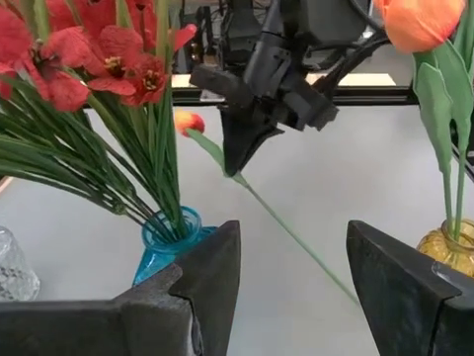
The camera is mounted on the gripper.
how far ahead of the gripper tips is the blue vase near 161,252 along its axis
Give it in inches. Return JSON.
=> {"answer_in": 4.3}
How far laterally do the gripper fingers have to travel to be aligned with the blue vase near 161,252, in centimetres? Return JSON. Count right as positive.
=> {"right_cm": -8.8}
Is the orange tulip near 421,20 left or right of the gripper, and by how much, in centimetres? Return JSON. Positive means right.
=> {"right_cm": 5.8}
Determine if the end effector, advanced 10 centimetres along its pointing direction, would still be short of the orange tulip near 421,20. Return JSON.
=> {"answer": false}
